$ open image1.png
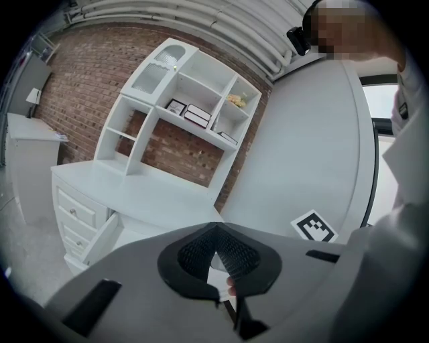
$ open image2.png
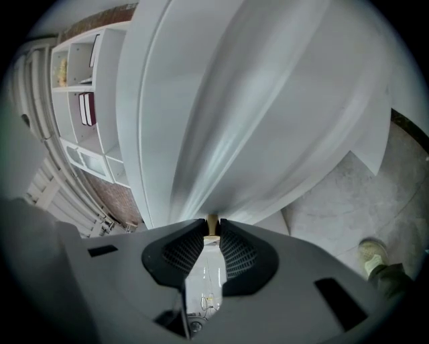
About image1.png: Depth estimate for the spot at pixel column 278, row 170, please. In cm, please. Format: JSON {"value_cm": 77.2}
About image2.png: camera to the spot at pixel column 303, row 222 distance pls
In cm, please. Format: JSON {"value_cm": 46.4}
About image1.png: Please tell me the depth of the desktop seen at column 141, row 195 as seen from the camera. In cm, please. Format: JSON {"value_cm": 47.9}
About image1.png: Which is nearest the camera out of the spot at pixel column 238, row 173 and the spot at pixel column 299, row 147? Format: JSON {"value": "spot at pixel column 299, row 147"}
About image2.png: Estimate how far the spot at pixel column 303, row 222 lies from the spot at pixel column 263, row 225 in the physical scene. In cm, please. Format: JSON {"value_cm": 25.8}
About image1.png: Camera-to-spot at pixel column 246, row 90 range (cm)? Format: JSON {"value_cm": 80.3}
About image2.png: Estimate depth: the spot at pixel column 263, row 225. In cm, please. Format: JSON {"value_cm": 54.1}
